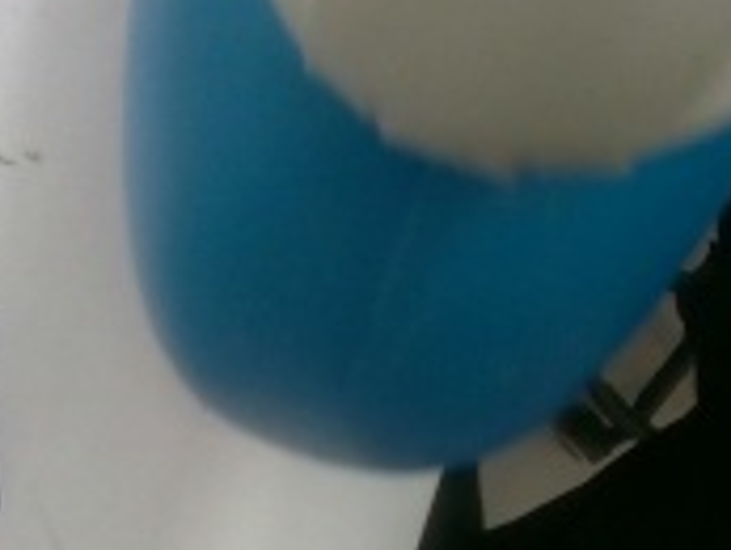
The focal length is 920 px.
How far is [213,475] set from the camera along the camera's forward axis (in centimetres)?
29.9

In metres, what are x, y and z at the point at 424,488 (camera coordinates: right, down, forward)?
(0.019, 0.071, 0.307)

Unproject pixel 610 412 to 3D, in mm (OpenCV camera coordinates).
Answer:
(228, 129, 879)

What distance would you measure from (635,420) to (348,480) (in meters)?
0.622

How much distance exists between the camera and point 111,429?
294mm

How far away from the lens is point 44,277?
28.6cm

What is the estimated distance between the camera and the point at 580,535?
0.480 m

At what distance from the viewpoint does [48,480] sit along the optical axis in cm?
29.4

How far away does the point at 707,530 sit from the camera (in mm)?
448

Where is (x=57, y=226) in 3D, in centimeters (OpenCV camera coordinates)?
(-9.8, -1.5, 28.5)

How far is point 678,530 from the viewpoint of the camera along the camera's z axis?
45.4 cm

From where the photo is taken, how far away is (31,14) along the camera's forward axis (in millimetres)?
276

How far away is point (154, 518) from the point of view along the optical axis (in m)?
0.299
